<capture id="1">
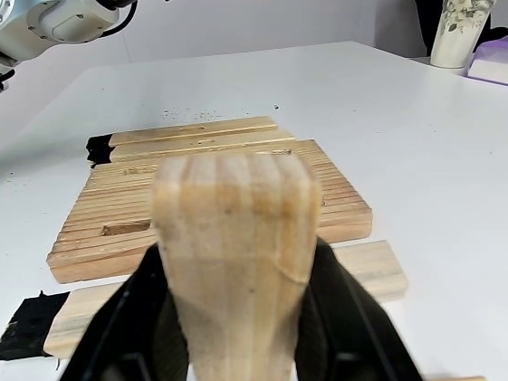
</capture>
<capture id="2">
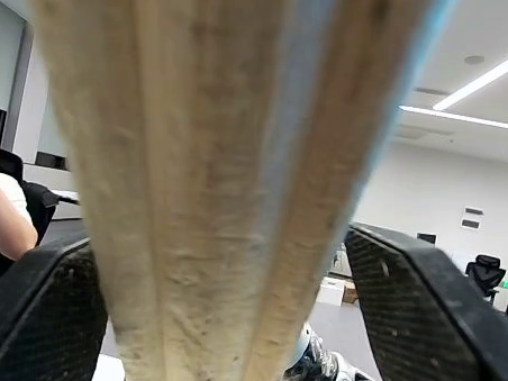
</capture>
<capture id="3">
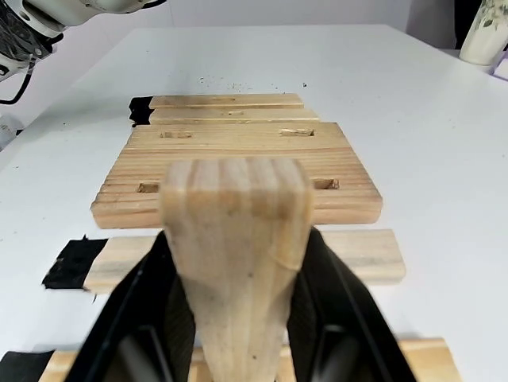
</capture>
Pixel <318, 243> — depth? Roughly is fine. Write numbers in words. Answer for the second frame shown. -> Six centimetres
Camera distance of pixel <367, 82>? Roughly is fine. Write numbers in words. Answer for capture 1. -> Forty-eight centimetres
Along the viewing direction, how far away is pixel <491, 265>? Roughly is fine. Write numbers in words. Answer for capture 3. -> Sixteen centimetres
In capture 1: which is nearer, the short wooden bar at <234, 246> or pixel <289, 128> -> The short wooden bar at <234, 246>
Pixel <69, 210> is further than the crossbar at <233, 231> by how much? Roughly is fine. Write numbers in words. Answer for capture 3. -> Fifteen centimetres
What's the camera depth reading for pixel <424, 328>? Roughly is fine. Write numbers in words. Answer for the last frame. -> Thirteen centimetres
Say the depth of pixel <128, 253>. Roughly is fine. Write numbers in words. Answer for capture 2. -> Six centimetres
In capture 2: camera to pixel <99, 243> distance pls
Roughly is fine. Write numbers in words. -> Six centimetres
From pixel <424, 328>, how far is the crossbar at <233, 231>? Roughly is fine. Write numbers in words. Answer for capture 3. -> Fourteen centimetres
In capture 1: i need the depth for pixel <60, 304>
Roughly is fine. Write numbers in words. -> Sixteen centimetres
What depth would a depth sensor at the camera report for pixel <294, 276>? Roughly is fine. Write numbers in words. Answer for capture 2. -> Seven centimetres
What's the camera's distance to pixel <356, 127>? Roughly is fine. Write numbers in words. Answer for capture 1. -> Thirty-five centimetres
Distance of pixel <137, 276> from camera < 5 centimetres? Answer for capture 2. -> No
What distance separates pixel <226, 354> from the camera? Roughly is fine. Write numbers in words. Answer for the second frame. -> Eight centimetres
